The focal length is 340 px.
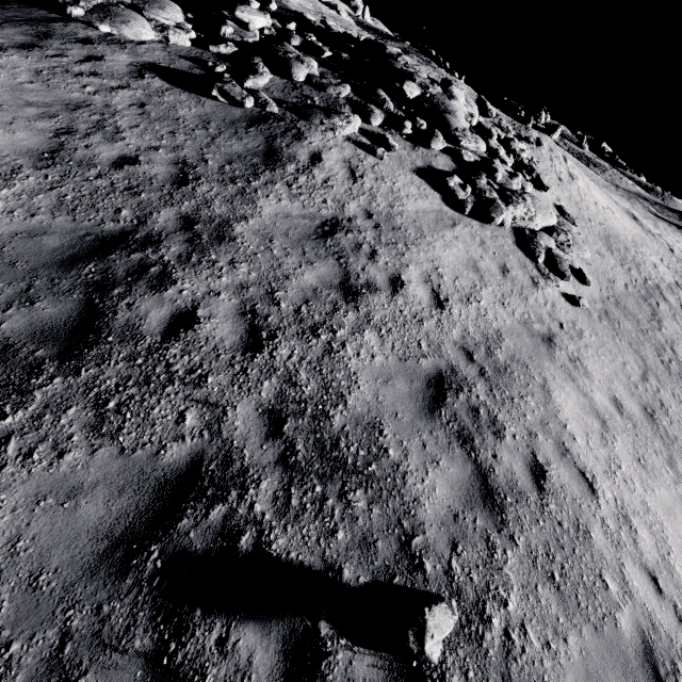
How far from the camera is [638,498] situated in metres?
5.95

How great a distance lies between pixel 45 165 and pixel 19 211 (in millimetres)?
1257

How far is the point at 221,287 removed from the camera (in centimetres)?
551

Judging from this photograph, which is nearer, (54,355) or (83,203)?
(54,355)

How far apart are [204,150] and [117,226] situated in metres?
3.06

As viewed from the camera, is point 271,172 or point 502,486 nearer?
point 502,486

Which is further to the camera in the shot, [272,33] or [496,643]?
[272,33]

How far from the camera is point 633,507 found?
18.7 feet

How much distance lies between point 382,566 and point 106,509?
290cm

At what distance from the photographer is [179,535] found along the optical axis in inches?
134

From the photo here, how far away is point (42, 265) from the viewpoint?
4.86 metres

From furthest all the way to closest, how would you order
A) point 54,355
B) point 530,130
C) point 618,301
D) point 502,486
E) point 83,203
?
point 530,130 > point 618,301 > point 83,203 > point 502,486 > point 54,355

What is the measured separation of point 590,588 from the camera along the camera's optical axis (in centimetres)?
435

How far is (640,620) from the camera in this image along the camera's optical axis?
4340 mm

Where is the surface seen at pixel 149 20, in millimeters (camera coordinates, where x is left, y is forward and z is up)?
(5535, 9867, 9266)

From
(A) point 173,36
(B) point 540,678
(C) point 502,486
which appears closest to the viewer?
(B) point 540,678

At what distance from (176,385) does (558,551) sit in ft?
18.0

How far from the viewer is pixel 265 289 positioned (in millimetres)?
5793

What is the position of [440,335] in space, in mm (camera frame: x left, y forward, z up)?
(-1978, 6770, 116)

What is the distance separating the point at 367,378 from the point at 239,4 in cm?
1407

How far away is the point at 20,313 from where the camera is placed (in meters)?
4.34

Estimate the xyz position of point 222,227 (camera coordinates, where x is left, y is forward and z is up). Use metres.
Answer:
(2.23, 6.39, 2.13)

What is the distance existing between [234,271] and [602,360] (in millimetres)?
9170
